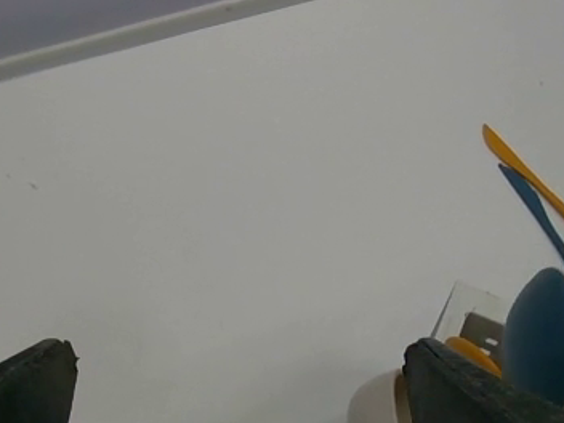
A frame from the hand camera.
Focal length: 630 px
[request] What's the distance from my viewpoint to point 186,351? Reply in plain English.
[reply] The image puts point 186,351 at a depth of 43.2cm.
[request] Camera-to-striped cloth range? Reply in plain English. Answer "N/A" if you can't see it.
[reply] N/A
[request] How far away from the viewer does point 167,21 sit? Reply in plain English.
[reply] The depth of point 167,21 is 66.9cm.
